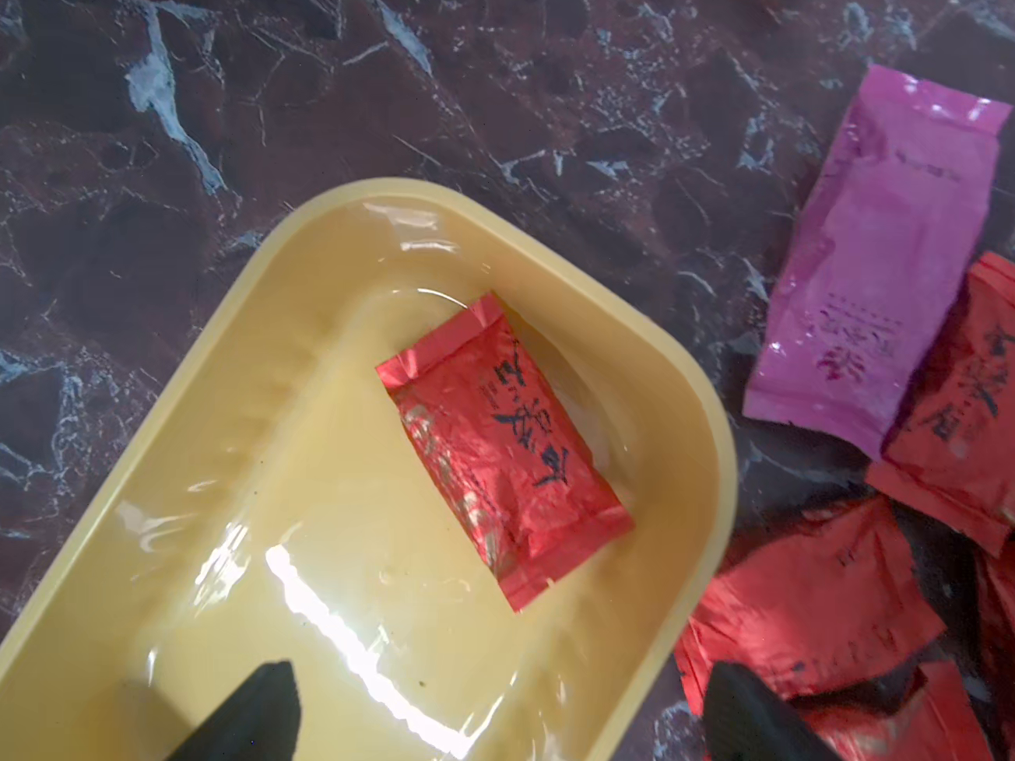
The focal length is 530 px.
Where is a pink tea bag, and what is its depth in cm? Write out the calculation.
Location: (872, 254)
Edges: (815, 429), (941, 86)
Span in pixels = sqrt((941 - 815)^2 + (429 - 86)^2) = 365 px
Physical span ≈ 13.3 cm
Distance from the camera = focal length * physical span / span in pixels = 530 * 13.3 / 365 = 19.3 cm
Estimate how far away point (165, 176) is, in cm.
23.0
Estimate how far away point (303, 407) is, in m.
0.219
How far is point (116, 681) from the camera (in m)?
0.205
